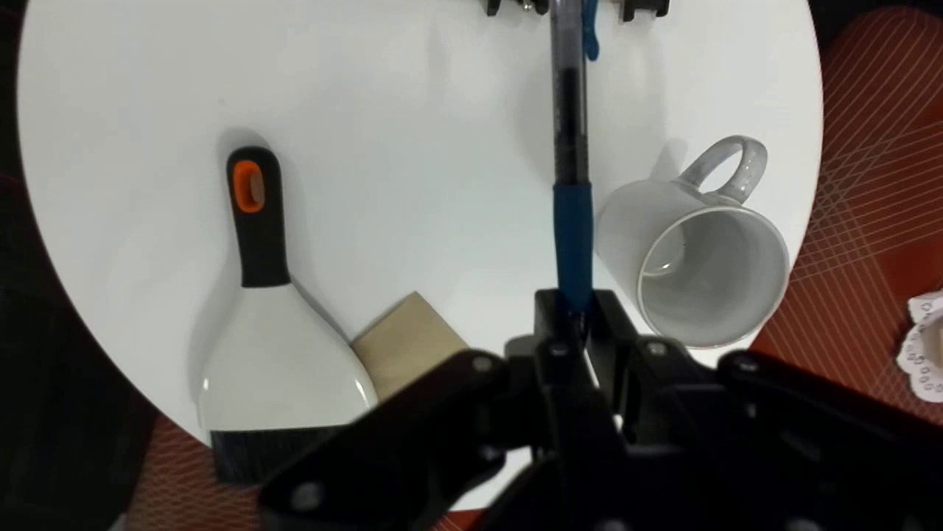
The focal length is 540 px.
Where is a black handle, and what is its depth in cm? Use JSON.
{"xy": [253, 172], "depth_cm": 38.2}
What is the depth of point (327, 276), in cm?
42.7
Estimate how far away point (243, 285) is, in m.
0.397
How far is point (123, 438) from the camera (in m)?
1.212
